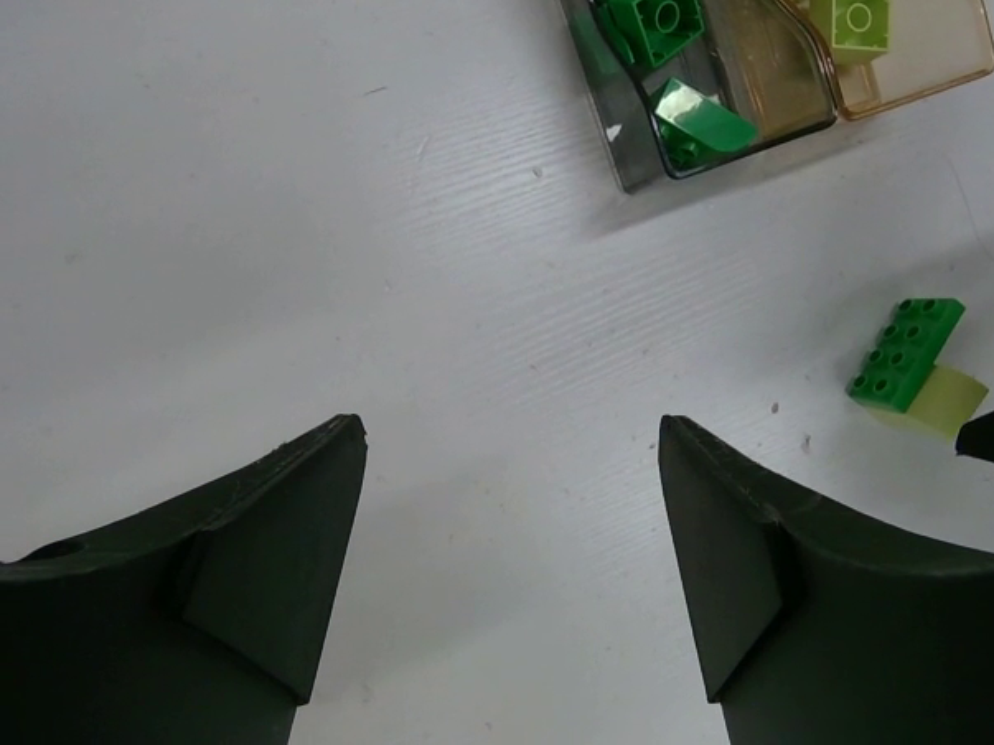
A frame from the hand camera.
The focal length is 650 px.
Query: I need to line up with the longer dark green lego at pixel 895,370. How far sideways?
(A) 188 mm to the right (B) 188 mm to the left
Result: (A) 188 mm to the right
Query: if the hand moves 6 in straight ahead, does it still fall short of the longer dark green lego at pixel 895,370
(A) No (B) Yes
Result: (A) No
